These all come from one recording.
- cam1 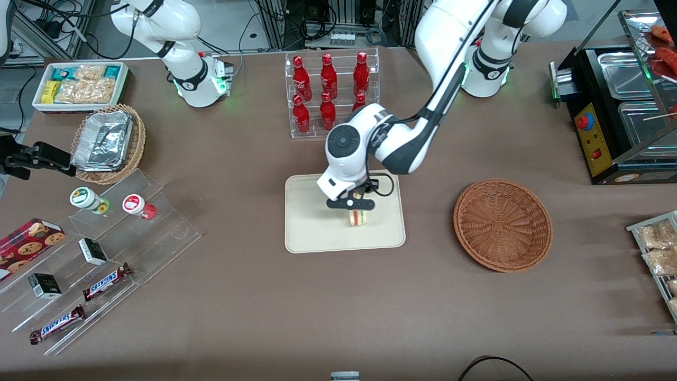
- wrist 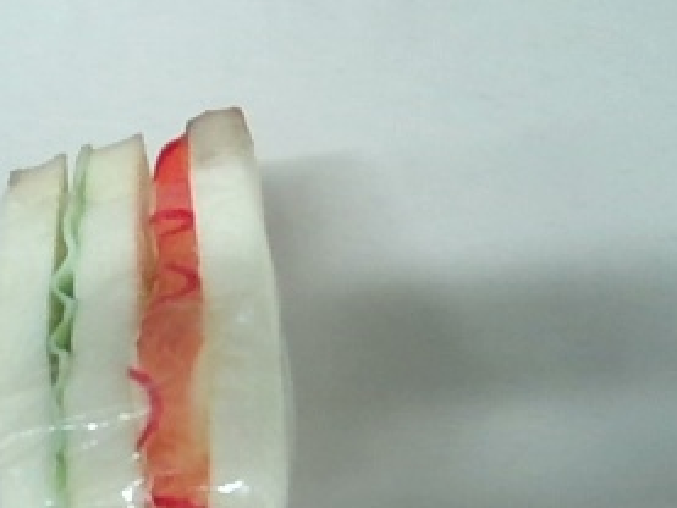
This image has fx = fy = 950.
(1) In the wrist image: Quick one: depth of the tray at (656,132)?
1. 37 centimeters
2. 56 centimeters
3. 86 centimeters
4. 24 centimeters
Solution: 4
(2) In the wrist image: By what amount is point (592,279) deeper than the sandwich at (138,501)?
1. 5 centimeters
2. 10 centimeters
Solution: 2
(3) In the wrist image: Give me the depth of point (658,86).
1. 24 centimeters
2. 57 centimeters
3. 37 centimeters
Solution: 1
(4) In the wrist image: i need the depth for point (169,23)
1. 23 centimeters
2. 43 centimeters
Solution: 1
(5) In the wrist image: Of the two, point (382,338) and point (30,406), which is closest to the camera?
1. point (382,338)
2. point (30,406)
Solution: 2
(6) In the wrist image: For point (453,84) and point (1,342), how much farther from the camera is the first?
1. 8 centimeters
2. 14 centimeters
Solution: 1
